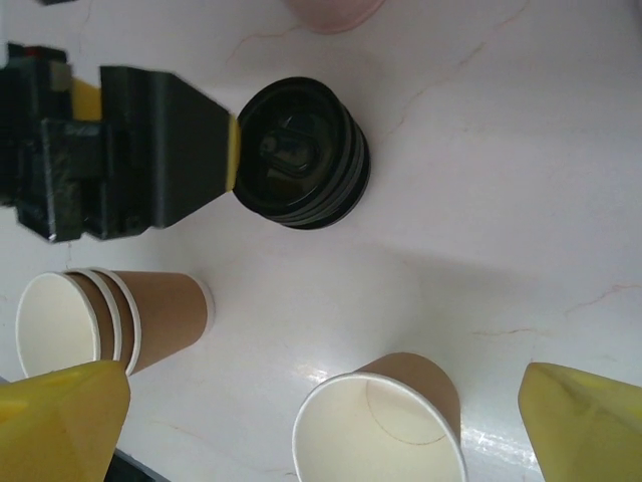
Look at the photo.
Roughly how far is point (463, 241) from the single cup seen at (381, 427) in the actual scene? Answer in mm. 144 millimetres
Roughly how far is point (36, 413) from point (511, 25) in the actual scene? Answer in mm. 291 millimetres
Roughly how far is point (328, 264) from point (312, 255) in the actual scene? Answer in mm. 15 millimetres
Roughly how far is point (161, 287) from point (172, 294) in the actual scene? Answer in mm. 11 millimetres
How far back from the lens is point (312, 255)? Answer in mm. 303 millimetres
Given the single cup seen at (381, 427) and point (36, 413), return the one closer to the camera. Point (36, 413)
For point (161, 287) and point (511, 25), which is farther from the camera? Point (161, 287)
